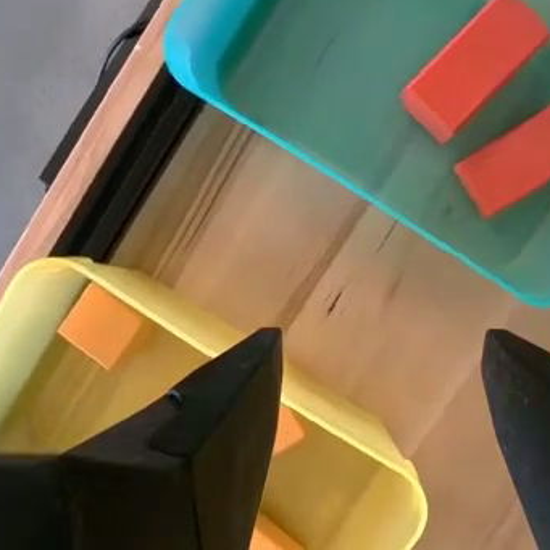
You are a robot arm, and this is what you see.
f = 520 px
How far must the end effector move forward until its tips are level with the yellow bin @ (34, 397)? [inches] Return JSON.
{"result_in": 5.1}
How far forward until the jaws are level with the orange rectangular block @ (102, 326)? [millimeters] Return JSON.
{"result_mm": 113}
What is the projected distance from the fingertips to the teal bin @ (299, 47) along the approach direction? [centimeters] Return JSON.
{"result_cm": 17.8}
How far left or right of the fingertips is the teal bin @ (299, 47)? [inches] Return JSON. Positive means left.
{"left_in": 1.3}
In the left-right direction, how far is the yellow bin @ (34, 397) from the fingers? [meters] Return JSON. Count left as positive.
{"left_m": 0.169}
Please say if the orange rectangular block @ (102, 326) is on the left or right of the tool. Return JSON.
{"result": "left"}
